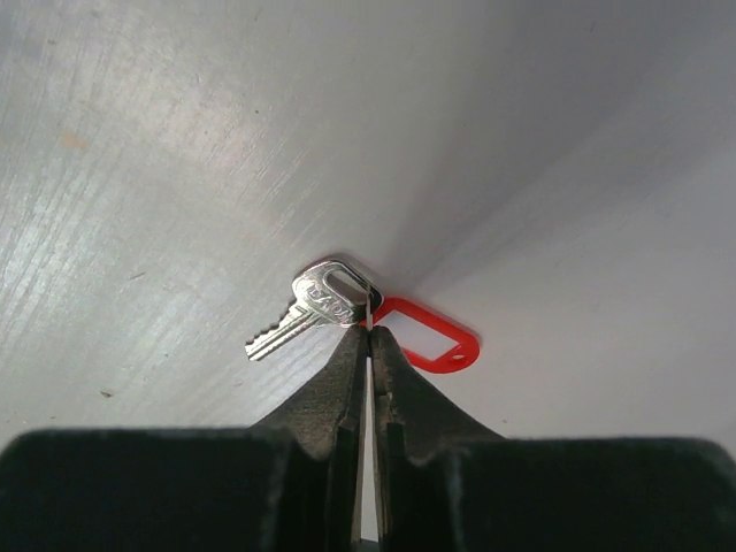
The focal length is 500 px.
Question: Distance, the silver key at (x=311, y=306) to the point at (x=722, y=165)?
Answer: 117 mm.

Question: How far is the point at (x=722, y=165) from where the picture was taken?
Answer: 124 mm.

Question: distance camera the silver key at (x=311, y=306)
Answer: 150 mm.

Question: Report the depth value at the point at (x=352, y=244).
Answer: 134 mm.

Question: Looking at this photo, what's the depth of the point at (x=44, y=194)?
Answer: 118 mm.

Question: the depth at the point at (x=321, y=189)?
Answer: 122 mm.

